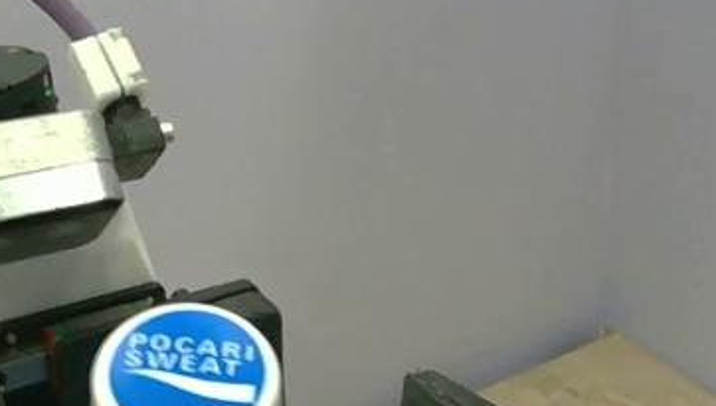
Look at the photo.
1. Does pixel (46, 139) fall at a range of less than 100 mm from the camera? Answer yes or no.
no
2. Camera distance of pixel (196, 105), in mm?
It's 719 mm away.
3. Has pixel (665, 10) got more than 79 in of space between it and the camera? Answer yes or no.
no
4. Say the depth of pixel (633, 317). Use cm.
100.4 cm, roughly.
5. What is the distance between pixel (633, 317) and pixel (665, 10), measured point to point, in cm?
Approximately 34.4 cm.
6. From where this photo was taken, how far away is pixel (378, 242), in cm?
Around 85.8 cm.
